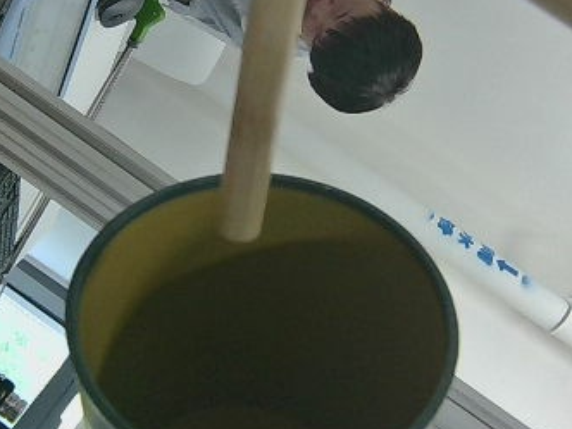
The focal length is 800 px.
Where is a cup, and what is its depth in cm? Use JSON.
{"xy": [262, 379], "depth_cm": 21.2}
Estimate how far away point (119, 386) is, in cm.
19.6
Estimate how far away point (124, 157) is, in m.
0.513
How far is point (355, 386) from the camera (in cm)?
19.3
